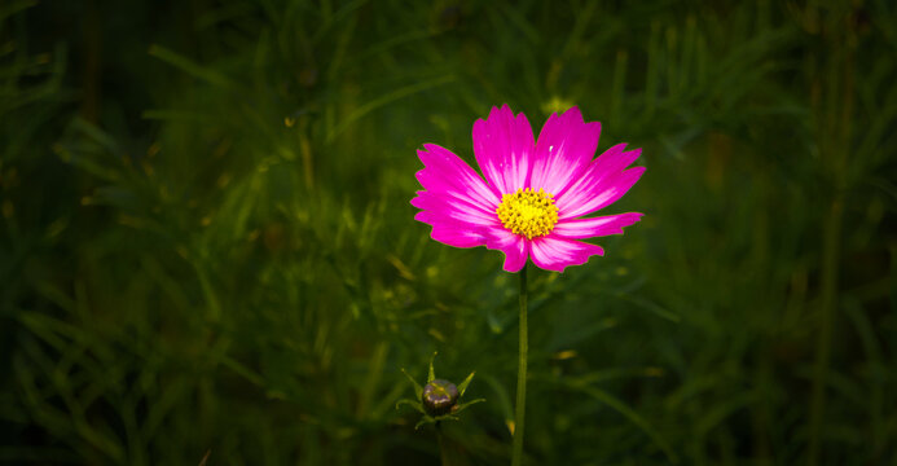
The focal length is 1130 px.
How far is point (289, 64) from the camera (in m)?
0.44
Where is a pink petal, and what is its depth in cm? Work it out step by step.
Location: (504, 149)
Endpoints: (497, 108), (509, 192)
Size in the image = √((509 − 497)² + (192 − 108)²) = 85 px
Real size ≈ 2.5 cm
Distance = focal length × real size ÷ size in the image = 1130 × 2.5 ÷ 85 = 33.2 cm
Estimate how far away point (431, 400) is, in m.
0.29
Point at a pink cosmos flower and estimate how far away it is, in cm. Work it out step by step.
Location: (528, 190)
Endpoints: (412, 201), (637, 180)
Size in the image = √((637 − 412)² + (201 − 180)²) = 226 px
Real size ≈ 6.6 cm
Distance = focal length × real size ÷ size in the image = 1130 × 6.6 ÷ 226 = 33.0 cm
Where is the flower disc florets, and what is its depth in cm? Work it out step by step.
Location: (528, 212)
Endpoints: (497, 209), (557, 216)
Size in the image = √((557 − 497)² + (216 − 209)²) = 60 px
Real size ≈ 1.8 cm
Distance = focal length × real size ÷ size in the image = 1130 × 1.8 ÷ 60 = 33.9 cm
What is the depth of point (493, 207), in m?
0.34
